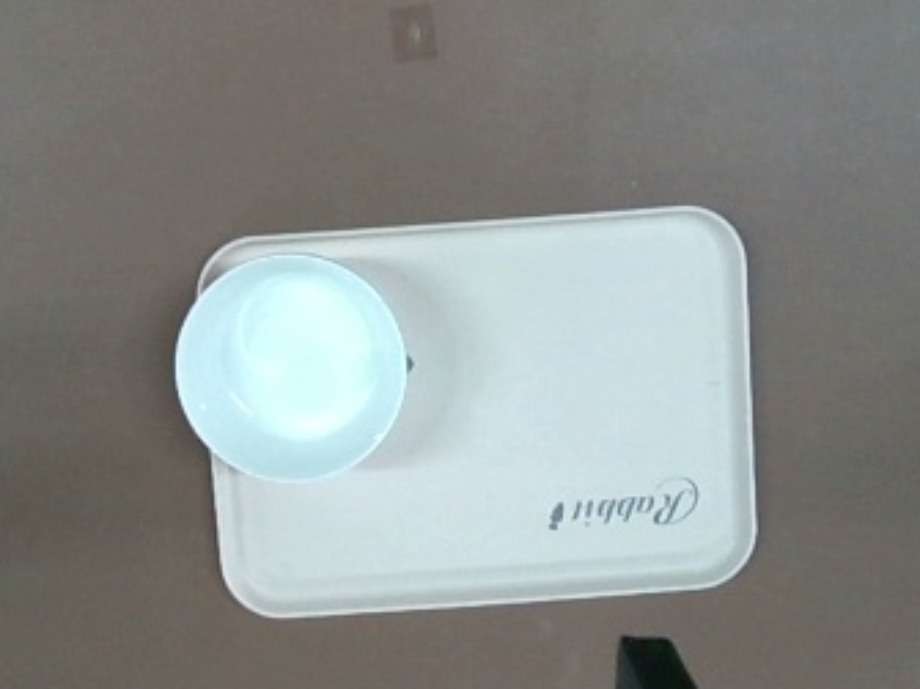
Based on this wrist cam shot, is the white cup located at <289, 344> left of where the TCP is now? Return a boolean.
True
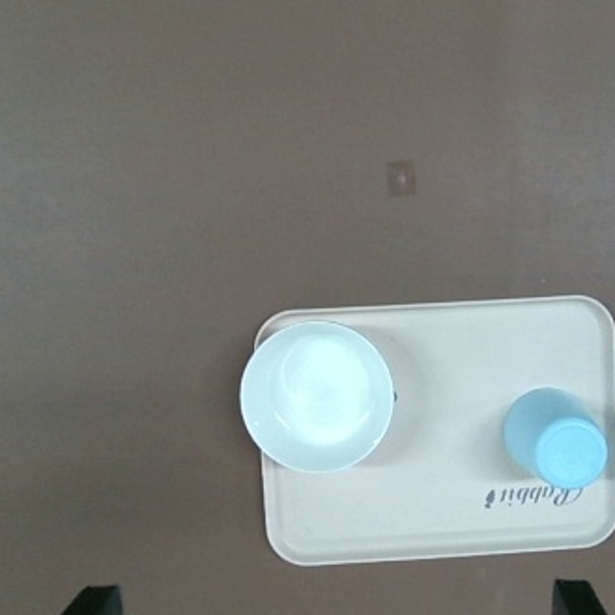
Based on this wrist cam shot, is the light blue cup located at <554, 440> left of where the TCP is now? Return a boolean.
False
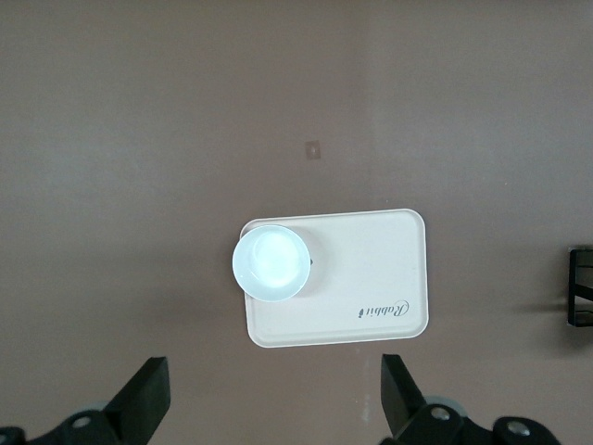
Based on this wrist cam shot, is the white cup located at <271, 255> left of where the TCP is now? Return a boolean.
True
